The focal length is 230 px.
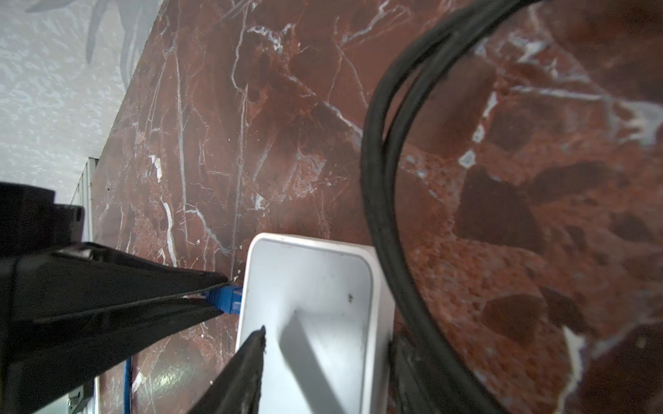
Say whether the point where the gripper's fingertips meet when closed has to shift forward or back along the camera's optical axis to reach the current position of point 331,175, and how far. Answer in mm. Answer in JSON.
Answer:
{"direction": "forward", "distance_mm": 33}

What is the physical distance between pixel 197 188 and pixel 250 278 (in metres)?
0.127

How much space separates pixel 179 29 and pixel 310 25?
230mm

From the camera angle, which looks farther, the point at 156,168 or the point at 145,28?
the point at 145,28

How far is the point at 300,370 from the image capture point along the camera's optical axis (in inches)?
3.72

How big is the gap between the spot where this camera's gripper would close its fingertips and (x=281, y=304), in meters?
0.023

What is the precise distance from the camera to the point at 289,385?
0.317 feet

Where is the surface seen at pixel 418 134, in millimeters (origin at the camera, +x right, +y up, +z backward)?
(42, 31, -103)

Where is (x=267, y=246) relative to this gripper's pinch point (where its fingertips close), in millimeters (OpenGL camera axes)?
(-27, 33, -23)

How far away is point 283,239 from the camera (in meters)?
0.111

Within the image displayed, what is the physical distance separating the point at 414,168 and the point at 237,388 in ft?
0.318

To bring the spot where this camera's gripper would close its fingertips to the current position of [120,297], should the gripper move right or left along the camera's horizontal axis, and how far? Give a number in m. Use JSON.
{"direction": "left", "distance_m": 0.086}

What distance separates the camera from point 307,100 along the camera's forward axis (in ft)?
0.472

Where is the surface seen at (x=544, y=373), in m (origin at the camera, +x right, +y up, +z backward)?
(0.068, -0.048, -0.072)

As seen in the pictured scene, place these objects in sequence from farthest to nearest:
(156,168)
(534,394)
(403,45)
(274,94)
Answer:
(156,168), (274,94), (403,45), (534,394)

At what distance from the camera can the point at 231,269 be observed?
0.166m

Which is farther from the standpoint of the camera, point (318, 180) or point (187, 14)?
point (187, 14)

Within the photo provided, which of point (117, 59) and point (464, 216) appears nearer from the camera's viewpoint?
point (464, 216)

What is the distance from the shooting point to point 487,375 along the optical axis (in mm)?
79

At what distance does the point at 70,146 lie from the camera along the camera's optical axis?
1.496 ft

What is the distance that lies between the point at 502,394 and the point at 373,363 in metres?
0.043

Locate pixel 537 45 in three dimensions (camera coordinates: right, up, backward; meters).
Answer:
(0.075, 0.054, -0.082)

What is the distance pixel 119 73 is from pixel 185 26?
246mm

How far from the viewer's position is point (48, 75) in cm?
37.4

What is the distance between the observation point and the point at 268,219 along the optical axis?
151 mm

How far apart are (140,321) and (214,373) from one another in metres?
0.080

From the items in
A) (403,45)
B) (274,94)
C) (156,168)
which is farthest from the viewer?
(156,168)
